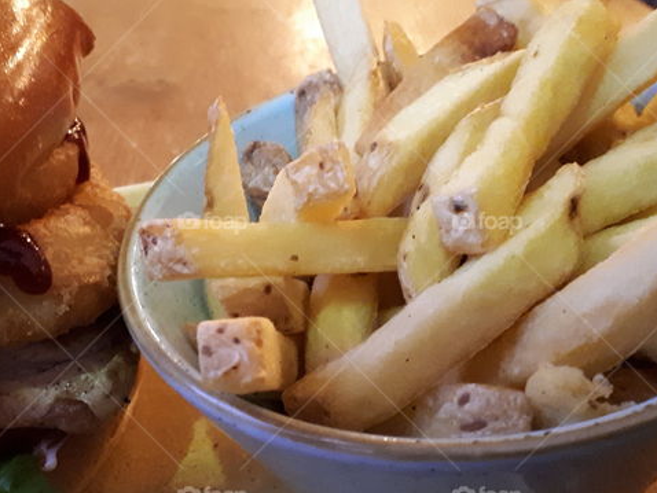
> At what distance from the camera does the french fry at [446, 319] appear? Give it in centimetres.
approx. 23.9 centimetres
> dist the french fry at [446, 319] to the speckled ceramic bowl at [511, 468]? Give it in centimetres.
approx. 2.6 centimetres
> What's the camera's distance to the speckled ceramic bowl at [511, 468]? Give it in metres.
approx. 0.242 metres
